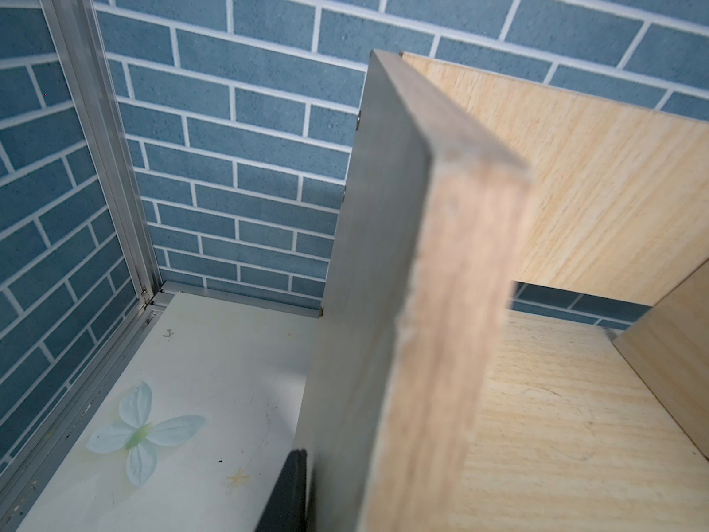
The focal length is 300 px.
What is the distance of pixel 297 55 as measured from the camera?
328 mm

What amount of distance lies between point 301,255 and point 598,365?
1.232 ft

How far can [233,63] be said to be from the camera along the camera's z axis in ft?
1.09

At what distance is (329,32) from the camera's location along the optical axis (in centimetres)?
31.7

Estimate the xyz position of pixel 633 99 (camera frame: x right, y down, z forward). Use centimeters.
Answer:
(29.4, -16.5, 34.4)

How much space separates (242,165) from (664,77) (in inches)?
18.61

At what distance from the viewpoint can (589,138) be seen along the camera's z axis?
0.14 metres

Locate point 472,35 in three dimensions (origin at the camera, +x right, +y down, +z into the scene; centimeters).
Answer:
(11.7, -21.7, 31.7)

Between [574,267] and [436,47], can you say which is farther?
[436,47]

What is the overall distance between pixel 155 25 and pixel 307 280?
35.4cm

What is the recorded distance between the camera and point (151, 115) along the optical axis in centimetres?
36.3

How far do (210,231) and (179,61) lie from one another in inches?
8.33

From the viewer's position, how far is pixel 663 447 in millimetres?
155

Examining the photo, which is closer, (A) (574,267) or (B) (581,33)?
(A) (574,267)

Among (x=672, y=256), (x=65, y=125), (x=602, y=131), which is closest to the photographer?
(x=602, y=131)

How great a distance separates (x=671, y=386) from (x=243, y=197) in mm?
445

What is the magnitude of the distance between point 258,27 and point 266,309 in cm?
35.7

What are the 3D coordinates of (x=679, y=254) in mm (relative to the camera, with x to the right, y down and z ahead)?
(168, -5, 168)

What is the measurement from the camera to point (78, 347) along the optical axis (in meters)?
0.38

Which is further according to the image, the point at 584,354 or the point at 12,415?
the point at 12,415

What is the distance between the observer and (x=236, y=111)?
0.36m

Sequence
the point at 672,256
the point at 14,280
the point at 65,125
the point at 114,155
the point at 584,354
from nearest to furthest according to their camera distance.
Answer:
the point at 672,256, the point at 584,354, the point at 14,280, the point at 65,125, the point at 114,155

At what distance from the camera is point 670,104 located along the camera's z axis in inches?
13.52
